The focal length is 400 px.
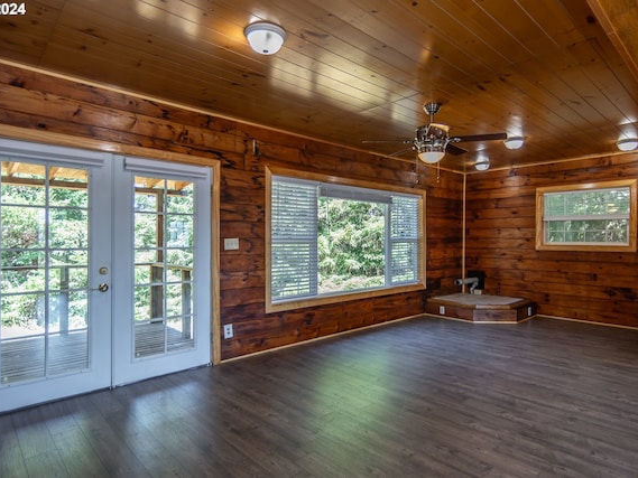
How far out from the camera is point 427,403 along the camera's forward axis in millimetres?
3018

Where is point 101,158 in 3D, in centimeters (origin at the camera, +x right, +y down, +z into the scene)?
(-178, -66, 331)

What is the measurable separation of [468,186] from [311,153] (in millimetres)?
3634

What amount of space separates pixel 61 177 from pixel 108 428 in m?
1.92

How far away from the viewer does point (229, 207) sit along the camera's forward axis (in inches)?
162

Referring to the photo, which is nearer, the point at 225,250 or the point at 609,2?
the point at 609,2

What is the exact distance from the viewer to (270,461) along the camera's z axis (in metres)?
2.27

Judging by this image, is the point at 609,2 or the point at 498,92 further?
the point at 498,92

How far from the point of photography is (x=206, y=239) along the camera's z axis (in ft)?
12.9

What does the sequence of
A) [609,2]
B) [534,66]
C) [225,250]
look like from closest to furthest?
[609,2]
[534,66]
[225,250]

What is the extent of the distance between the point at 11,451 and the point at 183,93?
2816 mm

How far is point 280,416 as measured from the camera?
9.26ft

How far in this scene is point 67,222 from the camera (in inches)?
126

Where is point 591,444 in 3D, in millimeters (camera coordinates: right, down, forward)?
(1672, 1265, 2370)

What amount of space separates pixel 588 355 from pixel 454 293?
2.79 meters

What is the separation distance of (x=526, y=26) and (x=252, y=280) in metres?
3.26

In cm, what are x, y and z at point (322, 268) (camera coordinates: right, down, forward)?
(7, 51, 687)

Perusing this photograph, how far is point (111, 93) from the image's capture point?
3.38m

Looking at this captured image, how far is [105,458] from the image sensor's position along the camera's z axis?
2.34 m

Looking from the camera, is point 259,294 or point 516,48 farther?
point 259,294

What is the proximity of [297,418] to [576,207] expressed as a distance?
5476mm

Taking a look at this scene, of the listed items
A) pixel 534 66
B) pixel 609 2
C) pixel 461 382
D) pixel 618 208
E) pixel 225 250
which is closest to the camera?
pixel 609 2

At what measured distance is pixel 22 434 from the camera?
104 inches
